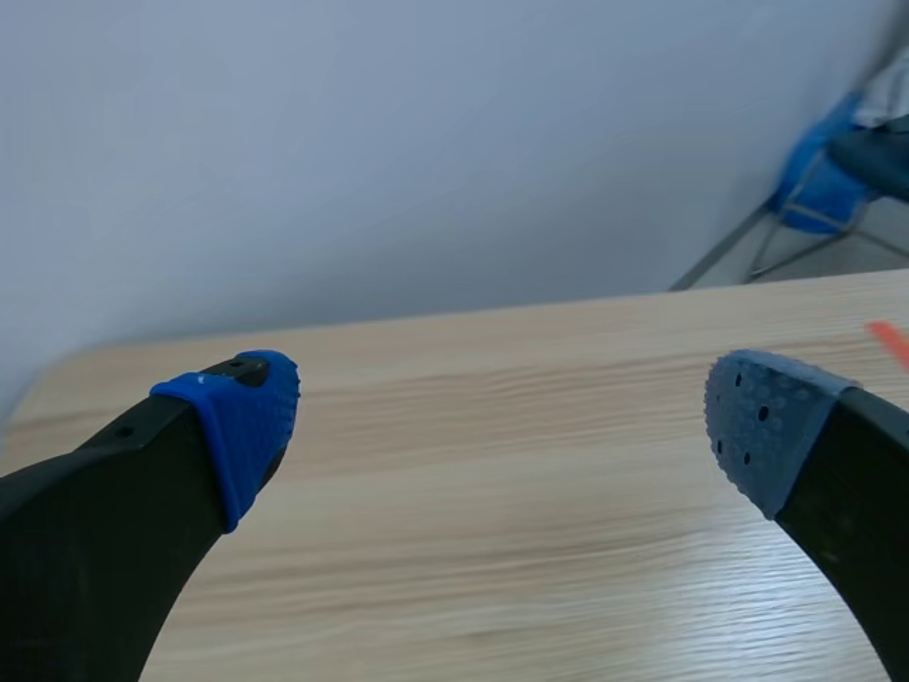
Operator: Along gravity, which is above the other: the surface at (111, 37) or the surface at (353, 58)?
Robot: surface at (111, 37)
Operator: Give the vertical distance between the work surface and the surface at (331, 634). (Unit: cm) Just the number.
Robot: 0
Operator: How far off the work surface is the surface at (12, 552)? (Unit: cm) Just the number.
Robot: 24
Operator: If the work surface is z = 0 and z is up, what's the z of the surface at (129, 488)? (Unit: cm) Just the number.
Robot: 24
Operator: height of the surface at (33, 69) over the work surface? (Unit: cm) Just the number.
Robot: 19
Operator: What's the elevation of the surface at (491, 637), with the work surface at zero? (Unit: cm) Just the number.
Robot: 0
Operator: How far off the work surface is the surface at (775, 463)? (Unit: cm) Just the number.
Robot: 22
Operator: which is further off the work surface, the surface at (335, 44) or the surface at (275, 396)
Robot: surface at (275, 396)
